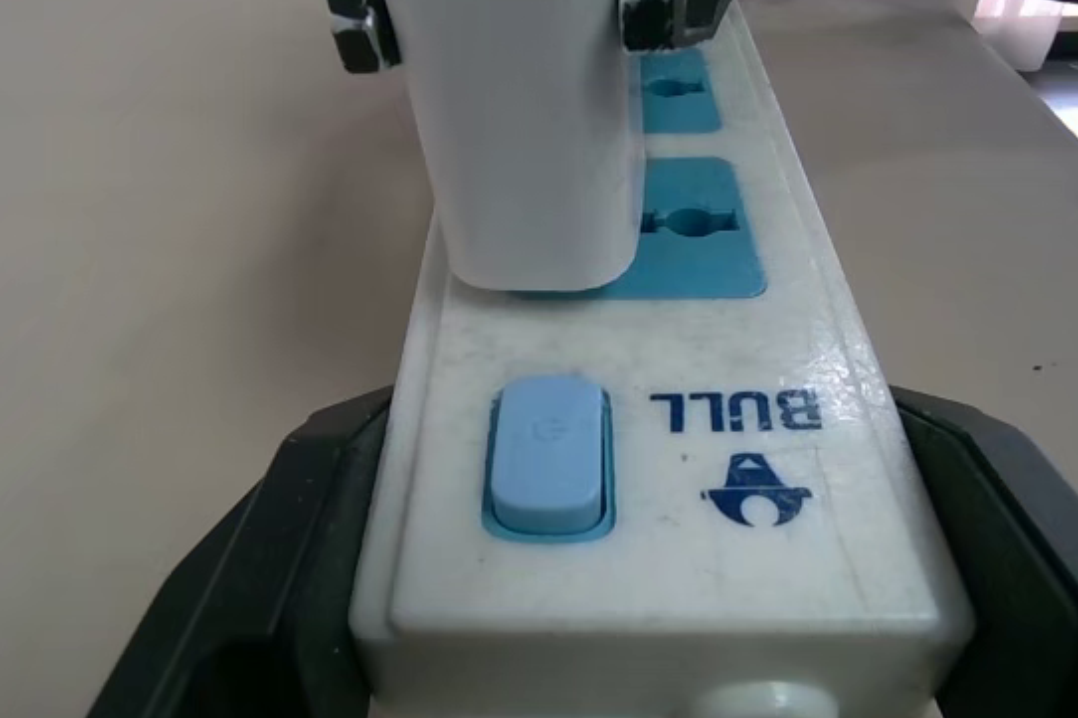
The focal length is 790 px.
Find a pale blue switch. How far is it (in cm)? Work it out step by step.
Position in the image: (545, 486)
Endpoints: (492, 455), (603, 455)
Apparent size = 603 - 492 = 111 px
Real size: about 1.1 cm
Depth = focal length * real size / apparent size = 790 * 1.1 / 111 = 7.8 cm
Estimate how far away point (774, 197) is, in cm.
11.7
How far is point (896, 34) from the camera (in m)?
0.220
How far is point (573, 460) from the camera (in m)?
0.077
